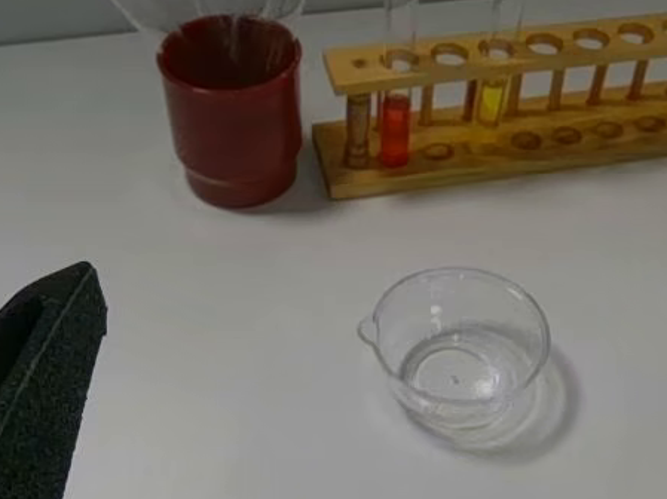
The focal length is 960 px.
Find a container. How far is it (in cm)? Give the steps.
Pixel: (462, 351)
Endpoints: (398, 282), (533, 417)
Apparent size = √((533 − 398)² + (417 − 282)²) = 191 px
Real size ≈ 10.7 cm
Depth = focal length × real size / apparent size = 960 × 10.7 / 191 = 53.8 cm
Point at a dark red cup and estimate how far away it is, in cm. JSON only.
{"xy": [230, 109], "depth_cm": 52.1}
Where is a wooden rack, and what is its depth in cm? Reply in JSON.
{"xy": [645, 83], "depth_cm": 64.9}
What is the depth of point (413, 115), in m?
0.621
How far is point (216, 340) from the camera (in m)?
0.513
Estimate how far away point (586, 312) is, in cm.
53.3
